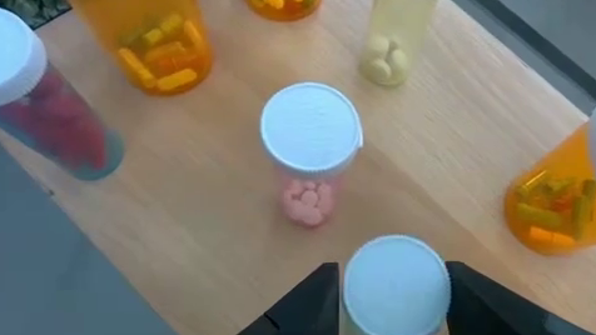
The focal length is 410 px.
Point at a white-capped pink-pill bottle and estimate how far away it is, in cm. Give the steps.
Pixel: (312, 141)
Endpoints: (276, 163), (362, 139)
Size in the image = sqrt((362 - 276)^2 + (163 - 139)^2) = 89 px
Physical size ≈ 2.3 cm
Distance from the camera = focal length * physical size / size in the image = 410 * 2.3 / 89 = 10.6 cm
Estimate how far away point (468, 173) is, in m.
0.179
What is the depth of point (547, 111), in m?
0.193
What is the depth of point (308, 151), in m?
0.104
